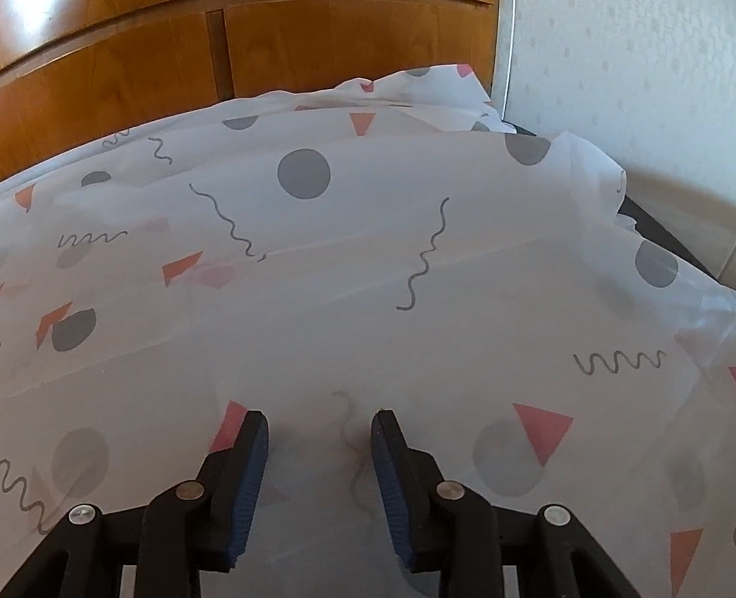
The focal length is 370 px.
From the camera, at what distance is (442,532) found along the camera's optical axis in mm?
64

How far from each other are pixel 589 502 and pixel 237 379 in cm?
14.6

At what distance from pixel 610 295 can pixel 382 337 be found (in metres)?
0.14

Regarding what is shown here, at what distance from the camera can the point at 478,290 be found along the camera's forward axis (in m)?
0.18

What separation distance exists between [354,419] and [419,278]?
8.1cm

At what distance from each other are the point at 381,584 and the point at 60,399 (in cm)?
15.2

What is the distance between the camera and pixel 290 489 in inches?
4.14

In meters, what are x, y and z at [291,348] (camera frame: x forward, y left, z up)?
(0.147, 0.031, -0.020)

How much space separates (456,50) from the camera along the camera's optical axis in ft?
1.38

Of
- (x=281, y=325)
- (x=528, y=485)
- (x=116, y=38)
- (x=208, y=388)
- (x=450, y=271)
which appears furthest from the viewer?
(x=116, y=38)

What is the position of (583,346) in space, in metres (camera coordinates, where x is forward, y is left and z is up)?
(0.157, -0.107, -0.021)

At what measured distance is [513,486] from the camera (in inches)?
4.30

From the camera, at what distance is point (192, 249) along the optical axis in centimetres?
19.8

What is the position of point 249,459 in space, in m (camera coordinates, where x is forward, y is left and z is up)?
(0.083, 0.029, -0.041)

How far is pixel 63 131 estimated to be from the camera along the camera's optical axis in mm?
276

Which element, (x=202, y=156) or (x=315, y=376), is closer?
(x=315, y=376)

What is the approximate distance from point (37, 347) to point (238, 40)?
1.195ft

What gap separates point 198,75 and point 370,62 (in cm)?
20.8

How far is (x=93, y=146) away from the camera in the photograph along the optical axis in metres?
0.29

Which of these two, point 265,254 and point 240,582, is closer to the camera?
point 240,582

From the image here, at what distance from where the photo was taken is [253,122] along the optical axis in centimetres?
26.6

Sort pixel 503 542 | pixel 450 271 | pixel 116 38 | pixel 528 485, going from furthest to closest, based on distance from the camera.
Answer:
pixel 116 38, pixel 450 271, pixel 528 485, pixel 503 542

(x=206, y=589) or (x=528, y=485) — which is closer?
(x=206, y=589)
